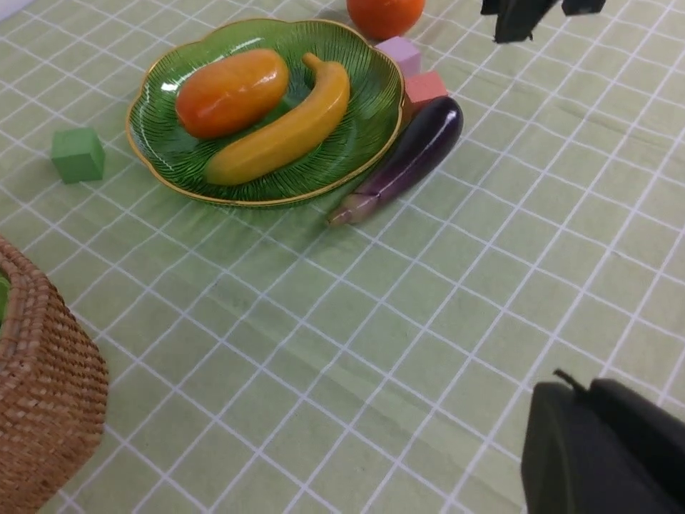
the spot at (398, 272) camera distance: 0.521m
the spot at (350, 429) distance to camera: 0.436m
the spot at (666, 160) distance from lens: 0.583m
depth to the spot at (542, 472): 0.106m
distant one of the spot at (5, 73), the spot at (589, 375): the spot at (5, 73)
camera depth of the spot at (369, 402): 0.448m
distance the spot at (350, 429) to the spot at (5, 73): 0.568m
